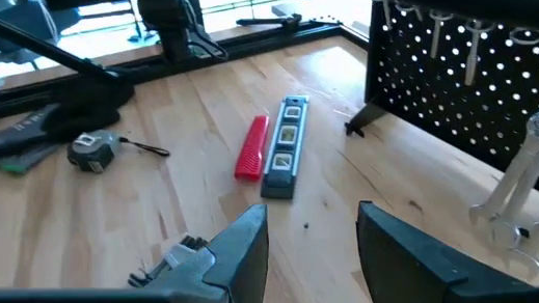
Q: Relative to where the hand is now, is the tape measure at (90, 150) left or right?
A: Looks like left.
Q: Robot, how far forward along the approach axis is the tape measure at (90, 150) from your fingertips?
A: 32.7 centimetres forward.
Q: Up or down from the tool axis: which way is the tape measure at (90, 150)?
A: The gripper should go down.
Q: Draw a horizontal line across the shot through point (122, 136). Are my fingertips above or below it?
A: The fingertips appear below point (122, 136) in the shot.
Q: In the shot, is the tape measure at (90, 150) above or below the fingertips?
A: The tape measure at (90, 150) appears above the fingertips in the shot.
